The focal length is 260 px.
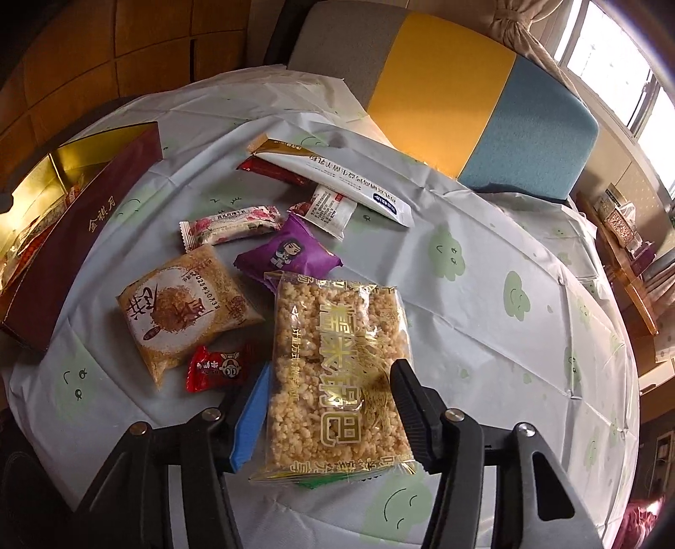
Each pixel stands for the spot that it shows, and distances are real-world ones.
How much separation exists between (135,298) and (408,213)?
252 millimetres

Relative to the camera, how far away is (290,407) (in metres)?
0.10

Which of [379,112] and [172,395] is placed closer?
[172,395]

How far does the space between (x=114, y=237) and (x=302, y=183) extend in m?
0.19

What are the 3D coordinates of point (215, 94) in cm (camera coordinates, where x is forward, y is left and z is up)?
(37.4, 24.0, 41.3)

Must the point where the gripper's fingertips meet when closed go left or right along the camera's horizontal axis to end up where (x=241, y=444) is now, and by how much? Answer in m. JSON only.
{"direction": "left", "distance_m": 0.029}

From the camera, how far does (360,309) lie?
0.436ft

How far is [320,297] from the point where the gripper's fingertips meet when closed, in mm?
36

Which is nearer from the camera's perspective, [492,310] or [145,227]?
[145,227]

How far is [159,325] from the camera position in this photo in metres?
0.12

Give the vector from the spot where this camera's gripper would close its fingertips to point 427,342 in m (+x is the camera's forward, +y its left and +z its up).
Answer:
(0.052, -0.070, 0.001)

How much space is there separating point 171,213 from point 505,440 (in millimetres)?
263

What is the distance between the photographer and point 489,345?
191 mm

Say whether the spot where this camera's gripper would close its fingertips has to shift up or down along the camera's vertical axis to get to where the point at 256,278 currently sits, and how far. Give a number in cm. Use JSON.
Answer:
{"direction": "up", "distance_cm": 4.6}

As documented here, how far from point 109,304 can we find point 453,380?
259 mm

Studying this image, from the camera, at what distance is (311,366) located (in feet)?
0.37

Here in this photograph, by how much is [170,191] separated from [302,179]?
0.443 feet

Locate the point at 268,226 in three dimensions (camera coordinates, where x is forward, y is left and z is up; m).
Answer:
(0.192, 0.049, 0.053)

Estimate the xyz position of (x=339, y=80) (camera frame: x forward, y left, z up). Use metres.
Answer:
(0.602, -0.024, 0.666)

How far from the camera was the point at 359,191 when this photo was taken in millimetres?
224

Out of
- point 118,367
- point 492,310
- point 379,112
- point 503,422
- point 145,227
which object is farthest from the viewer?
point 379,112

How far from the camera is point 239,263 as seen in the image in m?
0.16

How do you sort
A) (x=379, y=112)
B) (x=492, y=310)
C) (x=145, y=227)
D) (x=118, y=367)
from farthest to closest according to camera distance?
(x=379, y=112), (x=492, y=310), (x=145, y=227), (x=118, y=367)

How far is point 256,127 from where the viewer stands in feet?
0.88

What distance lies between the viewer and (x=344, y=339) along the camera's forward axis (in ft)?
0.40

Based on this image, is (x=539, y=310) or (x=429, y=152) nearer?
(x=539, y=310)

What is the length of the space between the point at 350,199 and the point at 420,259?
0.09 m
